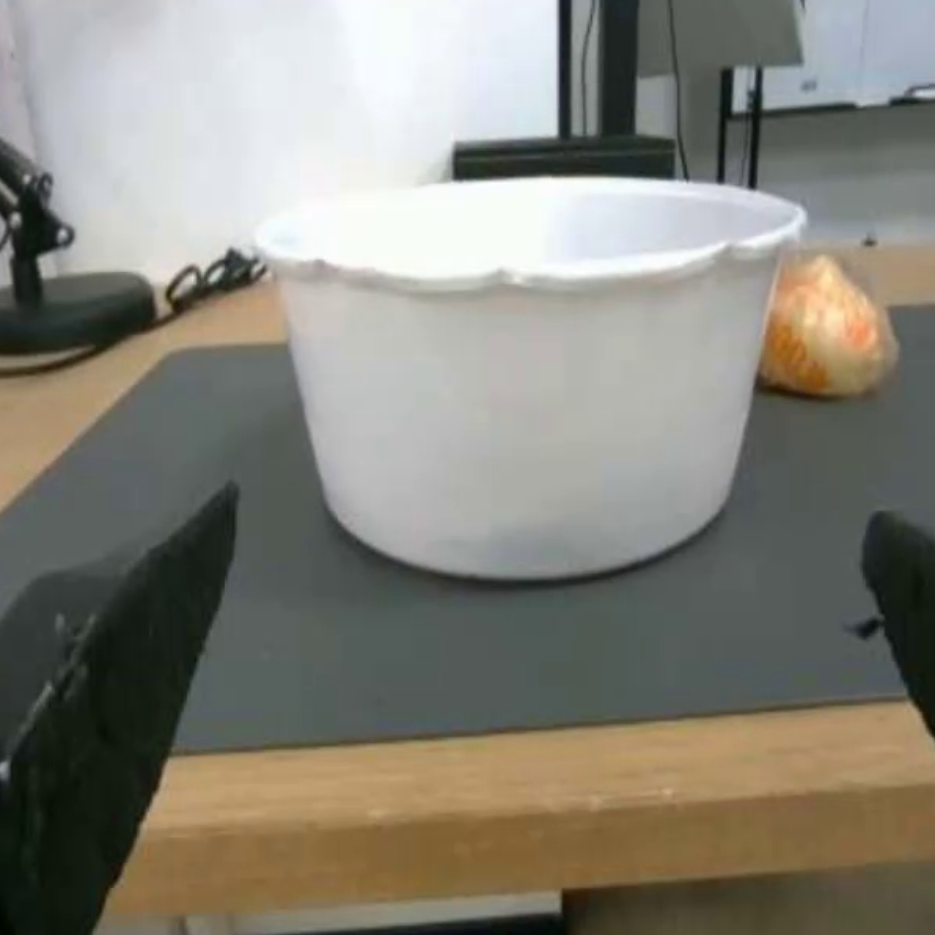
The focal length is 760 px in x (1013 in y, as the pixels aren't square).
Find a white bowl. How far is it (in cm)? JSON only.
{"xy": [527, 355], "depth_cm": 25.9}
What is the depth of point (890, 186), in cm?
298.3
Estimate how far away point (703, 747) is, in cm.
22.9
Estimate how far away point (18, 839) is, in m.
0.077
